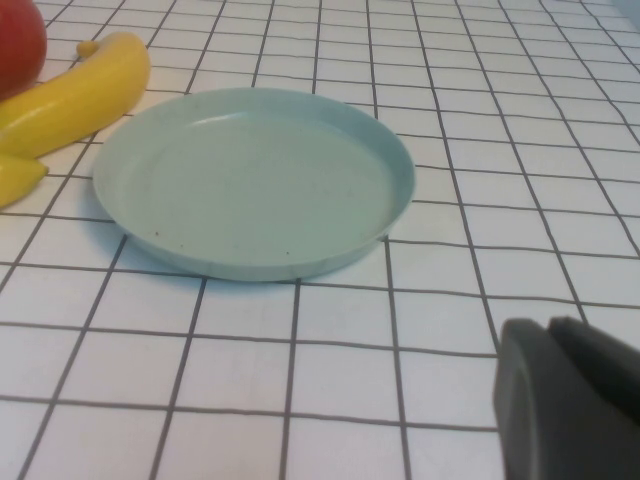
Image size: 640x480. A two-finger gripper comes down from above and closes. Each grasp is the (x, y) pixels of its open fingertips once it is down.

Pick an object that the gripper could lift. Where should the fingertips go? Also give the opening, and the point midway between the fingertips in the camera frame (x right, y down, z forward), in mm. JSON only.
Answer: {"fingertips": [[361, 234], [405, 252]], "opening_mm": 27, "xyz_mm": [37, -5, 342]}

